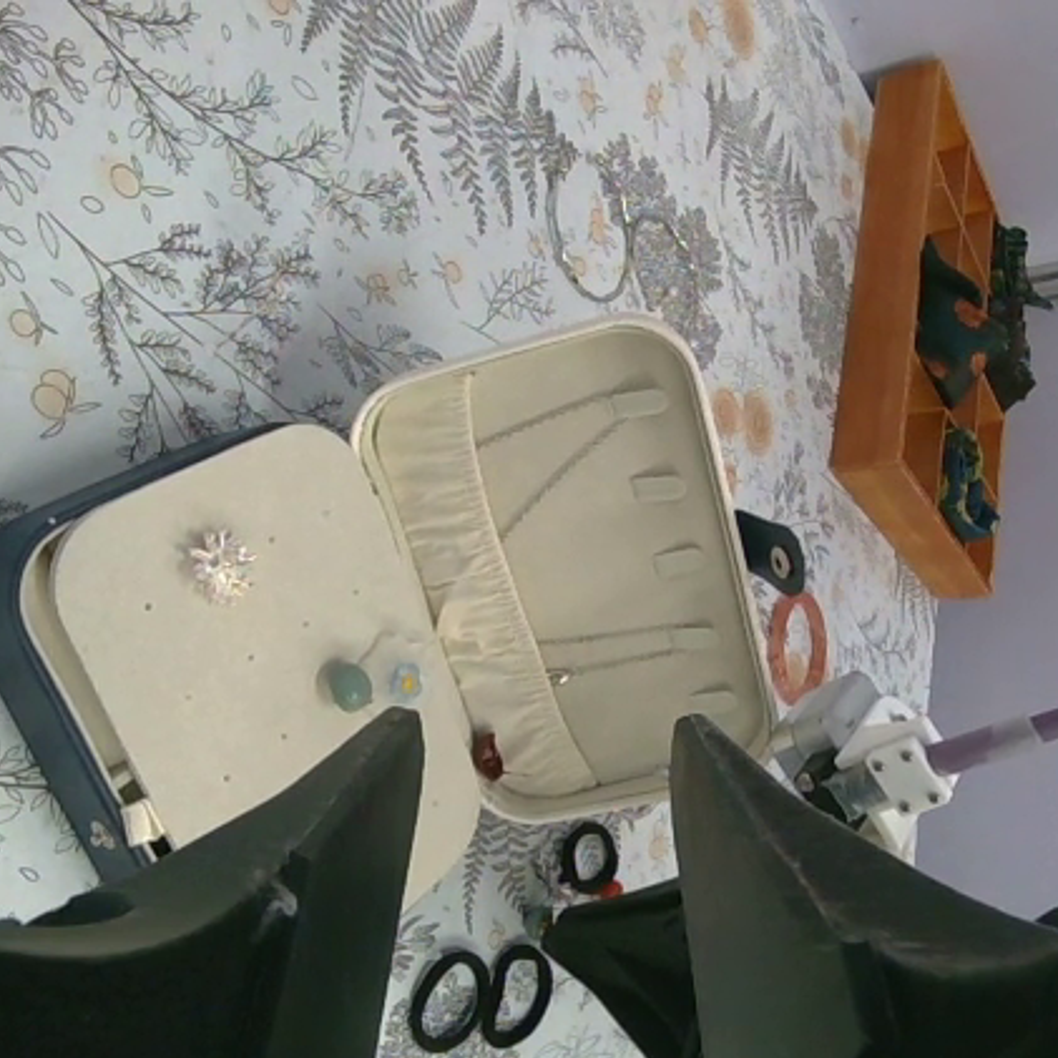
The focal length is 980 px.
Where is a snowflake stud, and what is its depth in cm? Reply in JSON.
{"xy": [219, 559], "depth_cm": 25.7}
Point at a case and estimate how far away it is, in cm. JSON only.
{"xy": [516, 534], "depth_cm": 31.3}
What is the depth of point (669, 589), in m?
0.311
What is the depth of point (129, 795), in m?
0.243
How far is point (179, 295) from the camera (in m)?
0.288
